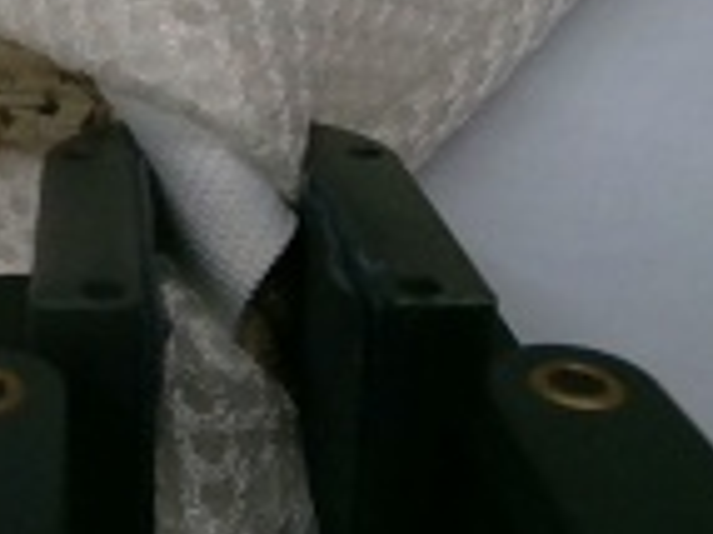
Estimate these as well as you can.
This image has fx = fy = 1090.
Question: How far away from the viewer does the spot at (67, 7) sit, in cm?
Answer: ~9.6 centimetres

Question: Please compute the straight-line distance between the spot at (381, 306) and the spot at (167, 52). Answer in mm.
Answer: ~35 millimetres

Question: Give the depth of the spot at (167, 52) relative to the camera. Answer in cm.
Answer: ~9.3 centimetres

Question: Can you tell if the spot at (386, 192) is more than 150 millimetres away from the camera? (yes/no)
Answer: no

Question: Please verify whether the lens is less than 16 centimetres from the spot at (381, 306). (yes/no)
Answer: yes

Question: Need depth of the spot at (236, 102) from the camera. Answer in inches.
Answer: ~3.7 inches

